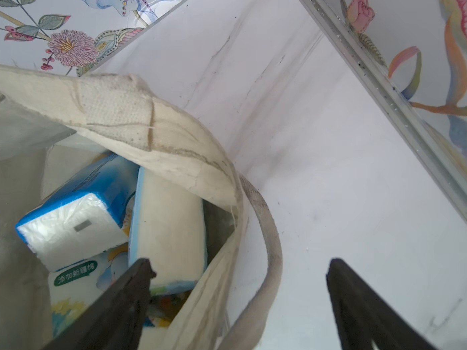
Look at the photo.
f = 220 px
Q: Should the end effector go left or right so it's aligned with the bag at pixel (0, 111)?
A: I'd say left.
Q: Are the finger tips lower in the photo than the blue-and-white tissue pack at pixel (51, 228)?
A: Yes.
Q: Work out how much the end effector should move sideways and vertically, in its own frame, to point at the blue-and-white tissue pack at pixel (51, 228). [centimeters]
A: It's 17.9 centimeters left and 7.2 centimeters down in the gripper's frame.
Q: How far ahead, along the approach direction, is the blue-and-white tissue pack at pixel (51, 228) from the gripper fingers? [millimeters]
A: That'd be 93 millimeters.
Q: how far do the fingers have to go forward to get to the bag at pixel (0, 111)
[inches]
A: It's 2.6 inches.
